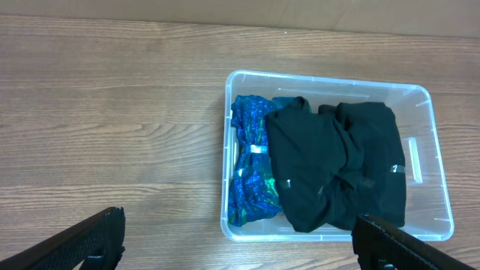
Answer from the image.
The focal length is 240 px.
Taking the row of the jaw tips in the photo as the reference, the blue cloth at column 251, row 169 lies above it.
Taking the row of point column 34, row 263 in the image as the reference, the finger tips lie above it.
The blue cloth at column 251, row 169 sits 30.1 centimeters from the gripper's fingertips.
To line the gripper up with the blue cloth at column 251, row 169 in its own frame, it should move 1.6 centimeters to the right and 15.0 centimeters down.
